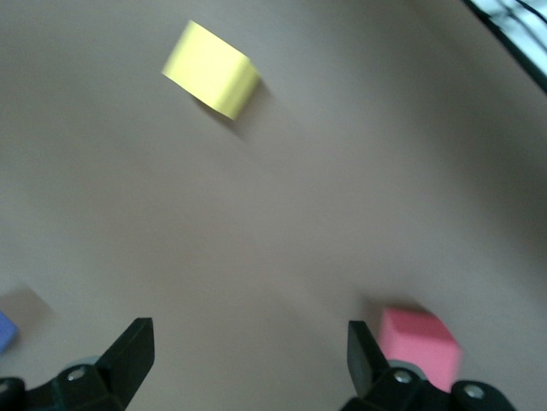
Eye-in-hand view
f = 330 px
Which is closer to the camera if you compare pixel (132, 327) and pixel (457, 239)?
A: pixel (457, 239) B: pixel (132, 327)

B

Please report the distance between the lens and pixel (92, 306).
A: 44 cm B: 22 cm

A

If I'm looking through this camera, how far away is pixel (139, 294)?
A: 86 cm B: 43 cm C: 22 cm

B

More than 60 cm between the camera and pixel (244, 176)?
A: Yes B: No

B

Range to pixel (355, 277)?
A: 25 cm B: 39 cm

B

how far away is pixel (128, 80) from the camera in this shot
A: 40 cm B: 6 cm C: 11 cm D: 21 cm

A

